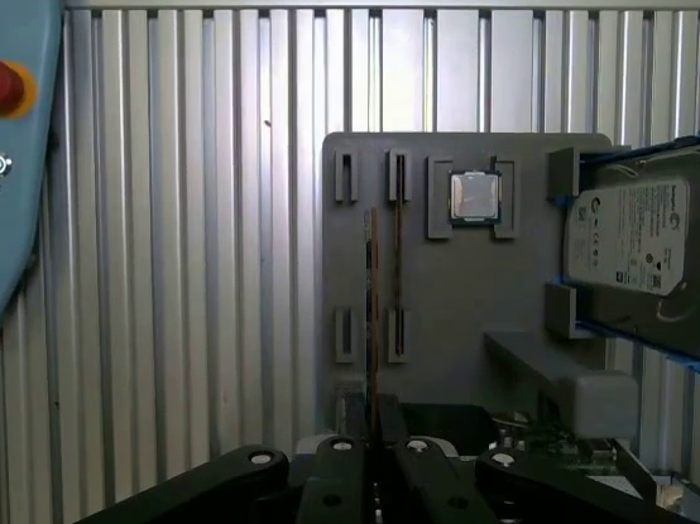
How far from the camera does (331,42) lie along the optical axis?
35.1 cm

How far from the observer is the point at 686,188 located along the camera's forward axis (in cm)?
23.8

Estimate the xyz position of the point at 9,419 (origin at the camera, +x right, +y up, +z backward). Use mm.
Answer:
(-253, -117, -359)

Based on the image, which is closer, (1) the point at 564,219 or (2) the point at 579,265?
(2) the point at 579,265

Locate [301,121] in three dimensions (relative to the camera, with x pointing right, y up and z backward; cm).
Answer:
(-3.5, 10.0, -35.3)

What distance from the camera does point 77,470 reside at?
14.34 inches

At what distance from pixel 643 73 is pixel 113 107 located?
0.382 meters

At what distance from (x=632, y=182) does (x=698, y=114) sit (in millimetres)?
146

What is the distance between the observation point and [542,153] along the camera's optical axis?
13.92 inches

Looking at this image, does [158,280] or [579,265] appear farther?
[158,280]

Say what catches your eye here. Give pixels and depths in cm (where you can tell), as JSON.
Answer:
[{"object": "grey fixture plate", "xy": [459, 312], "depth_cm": 36.0}, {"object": "ribbed metal table", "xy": [207, 263], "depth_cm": 35.7}, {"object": "ram", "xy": [370, 312]}]

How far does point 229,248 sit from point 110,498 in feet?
0.688

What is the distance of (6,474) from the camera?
365 mm

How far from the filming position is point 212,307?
0.360m

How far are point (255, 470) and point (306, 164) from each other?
0.911 feet

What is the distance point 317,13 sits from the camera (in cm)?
35.1

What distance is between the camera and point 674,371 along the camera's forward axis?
1.248ft

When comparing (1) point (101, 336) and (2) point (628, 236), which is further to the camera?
(1) point (101, 336)
